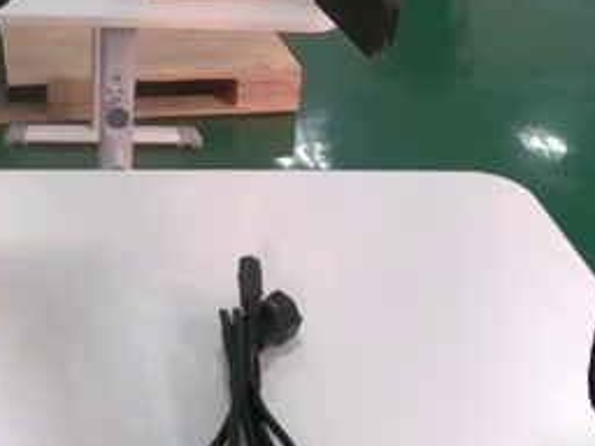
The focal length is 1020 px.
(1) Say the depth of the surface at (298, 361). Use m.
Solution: ~0.714 m
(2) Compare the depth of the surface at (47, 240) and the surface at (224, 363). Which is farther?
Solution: The surface at (47, 240)
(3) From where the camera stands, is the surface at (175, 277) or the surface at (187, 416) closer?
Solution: The surface at (187, 416)
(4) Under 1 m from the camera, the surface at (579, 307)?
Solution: Yes
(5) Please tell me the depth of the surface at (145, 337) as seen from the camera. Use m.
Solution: ~0.728 m
